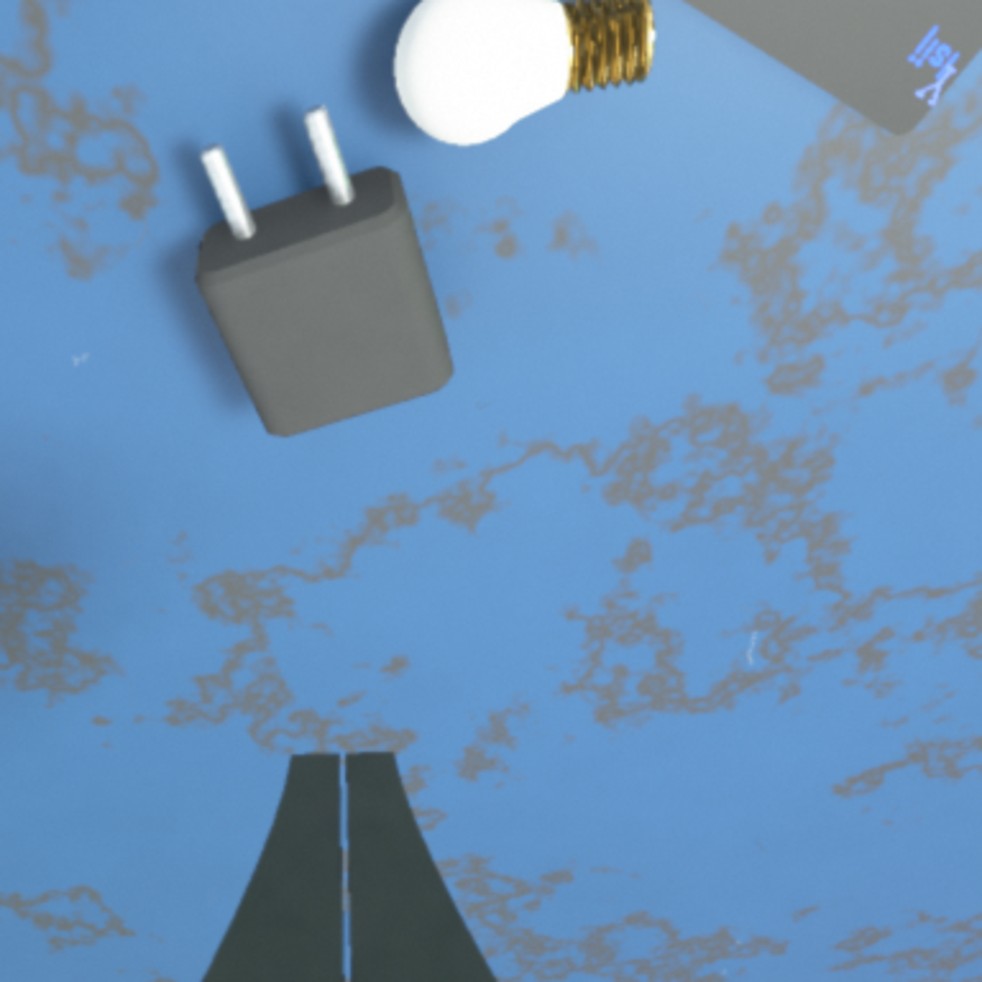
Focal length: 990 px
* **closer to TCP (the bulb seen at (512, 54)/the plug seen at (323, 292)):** The plug.
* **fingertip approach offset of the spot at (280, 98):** 10.4 cm.
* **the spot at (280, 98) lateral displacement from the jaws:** Left by 1.0 cm.
